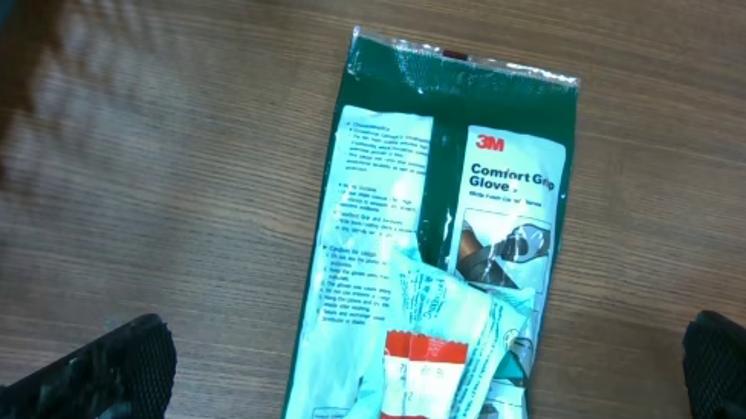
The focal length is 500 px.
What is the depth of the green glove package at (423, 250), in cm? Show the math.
Actual span: about 12.5 cm
Edges: (316, 233), (549, 272)
Apparent span = sqrt((549 - 316)^2 + (272 - 233)^2) = 236 px
Depth = focal length * actual span / apparent span = 500 * 12.5 / 236 = 26.5 cm
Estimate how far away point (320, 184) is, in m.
0.274
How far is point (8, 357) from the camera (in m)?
0.239
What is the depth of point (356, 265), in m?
0.256
